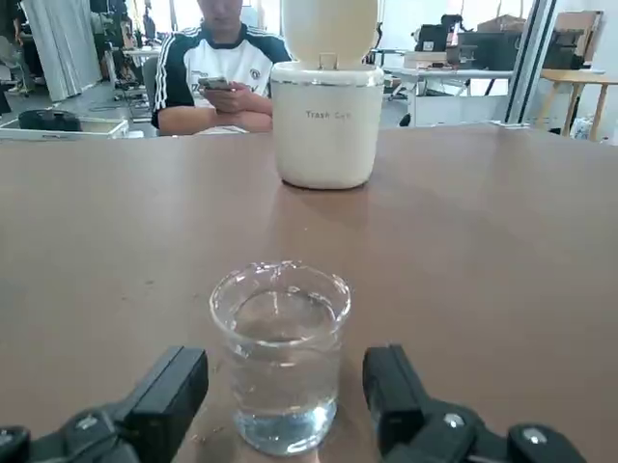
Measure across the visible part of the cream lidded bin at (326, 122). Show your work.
Physical size ~ 12.4 cm
Edges: (271, 94), (382, 94)
Size in pixels = 382 - 271 = 111 px
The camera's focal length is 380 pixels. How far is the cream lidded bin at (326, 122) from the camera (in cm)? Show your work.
Distance from the camera = focal length * physical size / size in pixels = 380 * 12.4 / 111 = 42.5 cm
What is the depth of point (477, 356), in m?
0.224
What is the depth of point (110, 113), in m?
4.877
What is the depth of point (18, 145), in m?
0.614
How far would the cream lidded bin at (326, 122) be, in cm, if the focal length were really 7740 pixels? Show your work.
Distance from the camera = focal length * physical size / size in pixels = 7740 * 12.4 / 111 = 864.6 cm
